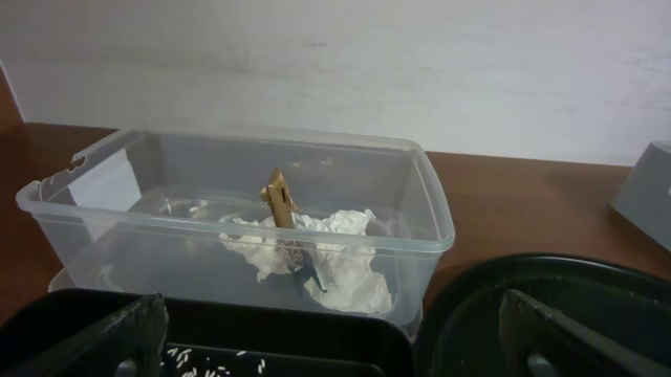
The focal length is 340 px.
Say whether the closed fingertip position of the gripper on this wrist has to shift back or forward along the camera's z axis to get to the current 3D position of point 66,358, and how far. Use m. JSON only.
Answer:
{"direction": "back", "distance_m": 0.034}

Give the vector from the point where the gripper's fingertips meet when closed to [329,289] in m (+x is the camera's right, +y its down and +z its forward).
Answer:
(-0.004, 0.045, 0.172)

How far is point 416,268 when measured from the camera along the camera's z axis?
0.247m

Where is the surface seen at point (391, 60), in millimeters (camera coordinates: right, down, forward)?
(91, -212, 556)

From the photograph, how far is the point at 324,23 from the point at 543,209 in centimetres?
43.1

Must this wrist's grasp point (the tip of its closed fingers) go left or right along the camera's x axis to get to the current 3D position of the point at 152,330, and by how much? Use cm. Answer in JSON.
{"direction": "left", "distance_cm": 4.7}

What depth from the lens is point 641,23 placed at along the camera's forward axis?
1.723 feet

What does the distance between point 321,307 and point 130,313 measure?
221mm

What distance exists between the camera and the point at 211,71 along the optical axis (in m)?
0.566

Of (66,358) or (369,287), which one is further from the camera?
(369,287)

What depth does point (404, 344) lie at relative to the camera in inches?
9.26

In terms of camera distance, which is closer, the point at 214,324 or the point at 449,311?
the point at 214,324

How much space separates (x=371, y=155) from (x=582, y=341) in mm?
333

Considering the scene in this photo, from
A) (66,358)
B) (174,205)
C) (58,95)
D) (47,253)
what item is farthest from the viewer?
(58,95)

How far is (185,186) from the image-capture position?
43.1 centimetres

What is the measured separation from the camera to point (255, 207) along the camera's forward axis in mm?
423

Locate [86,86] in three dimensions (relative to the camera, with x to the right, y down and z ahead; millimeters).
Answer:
(-430, -178, 581)

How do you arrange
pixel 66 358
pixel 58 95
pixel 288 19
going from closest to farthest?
pixel 66 358 → pixel 288 19 → pixel 58 95

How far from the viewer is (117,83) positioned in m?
0.577

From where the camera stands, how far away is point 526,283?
1.144ft

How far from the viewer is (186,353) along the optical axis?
0.256 m

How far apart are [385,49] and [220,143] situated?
12.32 inches

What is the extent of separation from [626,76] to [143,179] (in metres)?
0.752

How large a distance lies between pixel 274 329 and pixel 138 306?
18.6 centimetres

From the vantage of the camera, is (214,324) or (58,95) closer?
(214,324)

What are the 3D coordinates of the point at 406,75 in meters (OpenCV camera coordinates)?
(0.117, -0.190, 0.568)

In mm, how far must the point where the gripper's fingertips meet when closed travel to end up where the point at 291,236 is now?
136
